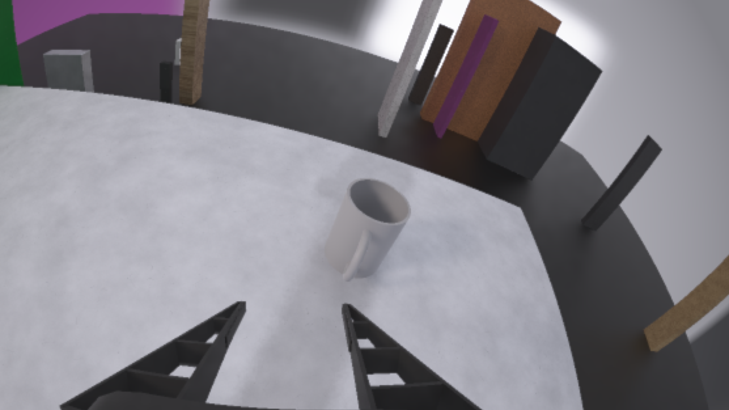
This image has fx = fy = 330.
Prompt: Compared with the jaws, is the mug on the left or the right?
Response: right

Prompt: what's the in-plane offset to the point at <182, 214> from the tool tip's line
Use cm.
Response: 15.2 cm left; 2.1 cm up

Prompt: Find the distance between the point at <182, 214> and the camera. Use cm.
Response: approximately 37.6 cm

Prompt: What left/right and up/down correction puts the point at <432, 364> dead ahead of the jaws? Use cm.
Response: 13.8 cm right; 13.1 cm down

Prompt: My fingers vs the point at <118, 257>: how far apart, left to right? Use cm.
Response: 20.7 cm left

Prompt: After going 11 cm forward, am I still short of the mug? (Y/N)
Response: Y

